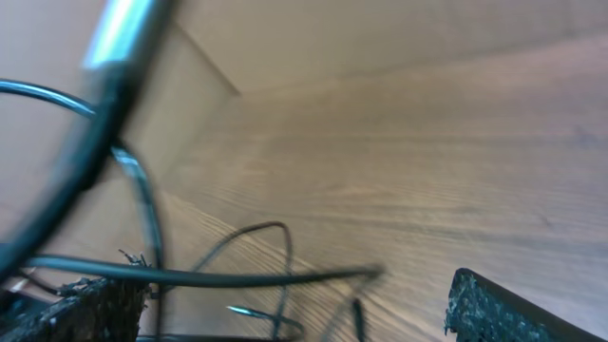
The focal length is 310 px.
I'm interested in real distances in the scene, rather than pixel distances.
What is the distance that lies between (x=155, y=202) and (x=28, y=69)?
41.8 cm

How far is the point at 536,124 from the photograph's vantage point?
1.068 feet

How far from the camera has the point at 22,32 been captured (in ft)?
2.259

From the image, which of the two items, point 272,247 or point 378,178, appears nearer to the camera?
point 378,178

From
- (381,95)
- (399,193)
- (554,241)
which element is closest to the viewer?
(554,241)

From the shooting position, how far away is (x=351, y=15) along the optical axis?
0.517m

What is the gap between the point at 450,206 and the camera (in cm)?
32.7

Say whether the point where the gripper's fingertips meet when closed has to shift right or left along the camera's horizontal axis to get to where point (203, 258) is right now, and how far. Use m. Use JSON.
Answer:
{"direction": "left", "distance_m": 0.171}

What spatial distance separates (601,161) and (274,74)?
66.8 cm

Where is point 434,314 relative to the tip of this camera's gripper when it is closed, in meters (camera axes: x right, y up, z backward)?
(0.119, -0.094, -0.177)

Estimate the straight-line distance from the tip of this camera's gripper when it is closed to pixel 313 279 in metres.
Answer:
0.295

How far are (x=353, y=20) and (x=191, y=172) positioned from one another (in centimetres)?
56.0

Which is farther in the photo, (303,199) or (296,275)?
(303,199)

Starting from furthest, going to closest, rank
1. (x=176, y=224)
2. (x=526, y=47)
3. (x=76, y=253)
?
(x=76, y=253)
(x=176, y=224)
(x=526, y=47)

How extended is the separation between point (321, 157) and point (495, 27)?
11.95 inches

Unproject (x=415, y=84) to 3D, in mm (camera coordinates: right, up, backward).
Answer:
(183, 137, -493)

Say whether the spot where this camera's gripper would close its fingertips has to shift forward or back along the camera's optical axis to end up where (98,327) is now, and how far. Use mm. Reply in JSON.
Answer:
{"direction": "back", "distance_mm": 22}

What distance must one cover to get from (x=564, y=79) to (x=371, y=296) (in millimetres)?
320

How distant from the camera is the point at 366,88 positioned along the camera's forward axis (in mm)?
573

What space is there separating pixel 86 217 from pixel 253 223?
22.83 inches

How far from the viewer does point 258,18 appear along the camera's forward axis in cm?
65.3

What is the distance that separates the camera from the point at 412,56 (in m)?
0.518

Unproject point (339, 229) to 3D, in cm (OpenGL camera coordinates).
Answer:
(4.9, -7.8, -39.9)

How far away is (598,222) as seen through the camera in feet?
0.800

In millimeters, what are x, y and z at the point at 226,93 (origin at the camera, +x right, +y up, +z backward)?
(-251, 255, -1036)

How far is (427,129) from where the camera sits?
0.415 metres

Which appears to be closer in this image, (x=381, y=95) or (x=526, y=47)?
(x=526, y=47)
